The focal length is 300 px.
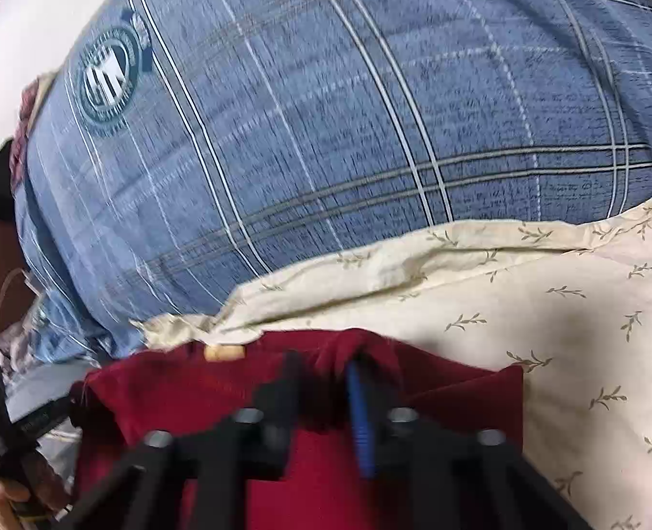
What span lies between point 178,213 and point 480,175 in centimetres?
25.3

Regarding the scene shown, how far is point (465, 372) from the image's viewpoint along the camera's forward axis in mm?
142

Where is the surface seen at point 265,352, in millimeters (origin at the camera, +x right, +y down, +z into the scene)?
(-47, 68, 219)

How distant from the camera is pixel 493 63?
128 millimetres

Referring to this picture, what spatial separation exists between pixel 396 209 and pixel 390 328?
0.268 ft

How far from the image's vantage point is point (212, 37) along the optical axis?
17.0cm

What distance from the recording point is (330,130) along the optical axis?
0.605 feet

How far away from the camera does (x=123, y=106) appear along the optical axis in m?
0.215

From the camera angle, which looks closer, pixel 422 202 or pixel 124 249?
pixel 422 202

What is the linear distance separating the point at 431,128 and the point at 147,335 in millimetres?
413

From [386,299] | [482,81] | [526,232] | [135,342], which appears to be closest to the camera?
[482,81]

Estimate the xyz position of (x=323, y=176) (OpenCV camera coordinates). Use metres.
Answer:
(-0.002, -0.062, 0.201)

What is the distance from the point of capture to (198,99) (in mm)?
198

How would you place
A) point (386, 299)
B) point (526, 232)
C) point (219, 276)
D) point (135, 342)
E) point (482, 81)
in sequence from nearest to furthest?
point (482, 81), point (526, 232), point (386, 299), point (219, 276), point (135, 342)

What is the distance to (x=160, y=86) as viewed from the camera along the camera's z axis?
0.653 ft

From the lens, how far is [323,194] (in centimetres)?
20.6

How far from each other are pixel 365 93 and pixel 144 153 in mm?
213

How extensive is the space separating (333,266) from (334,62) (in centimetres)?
14.9

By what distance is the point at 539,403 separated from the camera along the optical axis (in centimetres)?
10.7

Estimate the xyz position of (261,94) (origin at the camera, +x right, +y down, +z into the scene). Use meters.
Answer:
(-0.045, -0.124, 0.185)

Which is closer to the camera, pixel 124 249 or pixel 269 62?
pixel 269 62

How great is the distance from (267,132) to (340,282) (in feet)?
0.410
